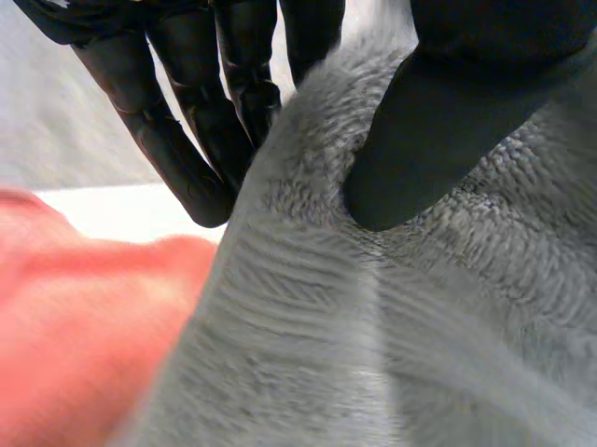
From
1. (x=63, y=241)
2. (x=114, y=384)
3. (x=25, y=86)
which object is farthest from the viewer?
(x=25, y=86)

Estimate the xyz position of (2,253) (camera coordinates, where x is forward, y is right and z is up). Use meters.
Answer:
(0.257, -0.211, -0.019)

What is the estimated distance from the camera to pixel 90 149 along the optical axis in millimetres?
559

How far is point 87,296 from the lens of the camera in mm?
264

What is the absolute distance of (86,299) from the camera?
261 millimetres

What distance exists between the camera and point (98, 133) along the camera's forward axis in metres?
0.558

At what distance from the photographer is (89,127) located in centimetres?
54.8

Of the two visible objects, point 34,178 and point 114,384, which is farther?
point 34,178

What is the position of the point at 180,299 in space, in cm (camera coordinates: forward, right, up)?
(28.3, -9.2, -5.6)

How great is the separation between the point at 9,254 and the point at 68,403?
128 mm

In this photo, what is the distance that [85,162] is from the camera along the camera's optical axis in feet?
1.833

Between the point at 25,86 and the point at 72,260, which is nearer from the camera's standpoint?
the point at 72,260

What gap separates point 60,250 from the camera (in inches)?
11.08

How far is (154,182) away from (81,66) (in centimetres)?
20.1

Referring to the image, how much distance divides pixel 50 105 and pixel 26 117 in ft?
0.114

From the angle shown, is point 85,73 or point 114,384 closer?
point 114,384

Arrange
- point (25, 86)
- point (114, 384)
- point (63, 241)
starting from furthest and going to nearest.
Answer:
point (25, 86)
point (63, 241)
point (114, 384)

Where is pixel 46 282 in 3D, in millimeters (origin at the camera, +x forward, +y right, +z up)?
(264, -184, -41)

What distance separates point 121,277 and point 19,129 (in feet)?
1.196

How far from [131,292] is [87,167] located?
37.6cm

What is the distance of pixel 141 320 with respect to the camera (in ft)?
0.832

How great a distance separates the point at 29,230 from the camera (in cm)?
28.8
